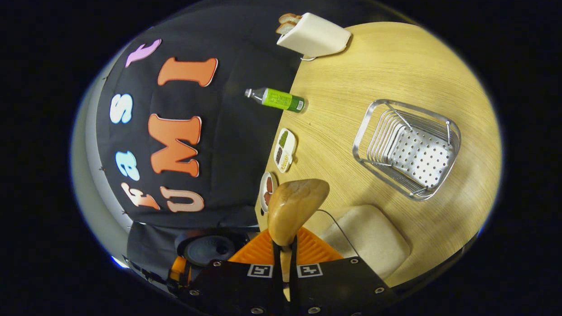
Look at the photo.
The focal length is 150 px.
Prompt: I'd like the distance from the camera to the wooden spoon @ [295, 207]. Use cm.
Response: around 8.5 cm

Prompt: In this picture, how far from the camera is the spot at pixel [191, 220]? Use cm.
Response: around 85.2 cm

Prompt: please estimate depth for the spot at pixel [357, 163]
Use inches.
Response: around 10.3 in

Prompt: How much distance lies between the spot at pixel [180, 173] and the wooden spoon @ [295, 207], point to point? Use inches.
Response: around 32.8 in

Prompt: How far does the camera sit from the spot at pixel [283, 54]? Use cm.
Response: around 51.8 cm

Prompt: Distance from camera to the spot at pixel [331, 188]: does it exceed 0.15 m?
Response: yes

